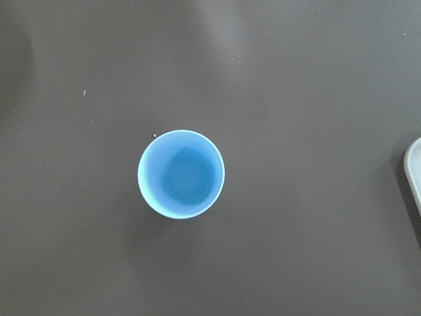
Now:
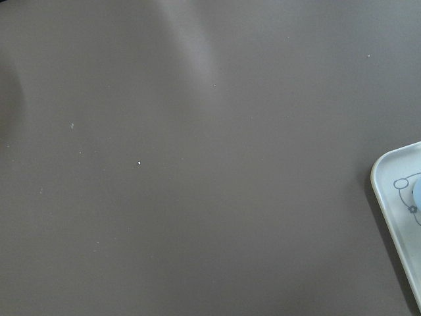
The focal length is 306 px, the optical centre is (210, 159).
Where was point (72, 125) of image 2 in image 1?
[84, 92]
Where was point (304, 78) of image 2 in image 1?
[334, 54]
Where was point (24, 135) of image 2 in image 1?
[32, 100]
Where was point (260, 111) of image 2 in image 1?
[287, 86]
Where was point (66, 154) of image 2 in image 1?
[76, 122]
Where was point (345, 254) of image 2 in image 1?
[373, 242]
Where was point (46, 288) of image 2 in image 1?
[47, 264]
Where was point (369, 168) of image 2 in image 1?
[403, 151]
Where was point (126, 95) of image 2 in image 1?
[144, 63]
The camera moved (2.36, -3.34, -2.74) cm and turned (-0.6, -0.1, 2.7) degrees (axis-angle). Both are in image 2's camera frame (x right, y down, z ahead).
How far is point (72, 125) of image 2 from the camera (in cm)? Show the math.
Same point in image 1: (84, 92)
Lens distortion: small
Corrected for the turn = (84, 92) rotated by (0.6, 0.1, -2.7) degrees = (81, 95)
Parallax in y = 95 - 125 = -30 px
Pixels from centre = 95 - 159 = -64 px
Depth = (focal length * move down - pixels from centre * move ahead) / parallax = (306 * (-3.34) - (-64) * (-2.74)) / (-30) = (-1022.04 - 175.36) / (-30) = -1197.4 / (-30) = 39.9 cm
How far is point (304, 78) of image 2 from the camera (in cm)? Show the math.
Same point in image 1: (334, 54)
Lens distortion: small
Corrected for the turn = (334, 54) rotated by (0.6, 0.1, -2.7) degrees = (330, 45)
Parallax in y = 45 - 78 = -33 px
Pixels from centre = 45 - 159 = -114 px
Depth = (focal length * move down - pixels from centre * move ahead) / parallax = (306 * (-3.34) - (-114) * (-2.74)) / (-33) = (-1022.04 - 312.36) / (-33) = -1334.4 / (-33) = 40.4 cm
